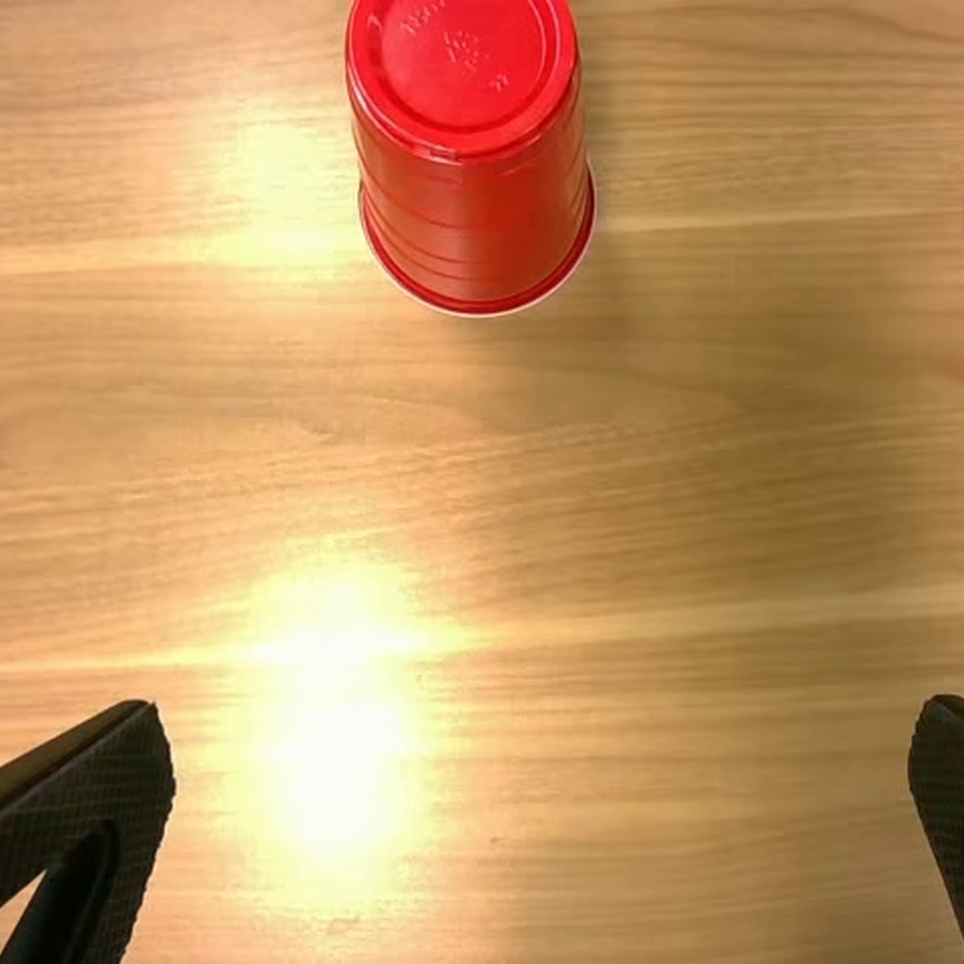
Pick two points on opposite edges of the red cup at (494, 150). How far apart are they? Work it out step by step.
Actual span ~ 6.9 cm
Edges: (359, 164), (583, 142)
Span in the image = sqrt((583 - 359)**2 + (164 - 142)**2) = 225 px
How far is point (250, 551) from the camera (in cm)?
31.4
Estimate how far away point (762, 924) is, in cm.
32.1
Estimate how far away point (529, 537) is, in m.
0.319
